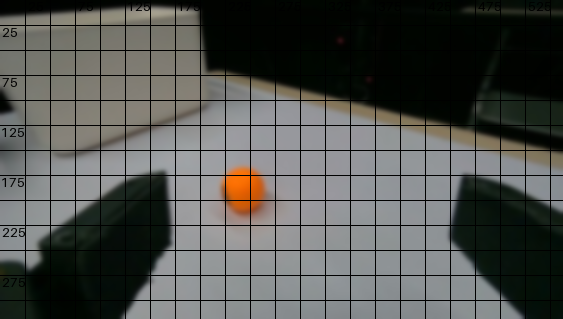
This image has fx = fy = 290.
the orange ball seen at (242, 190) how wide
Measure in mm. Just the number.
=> 38
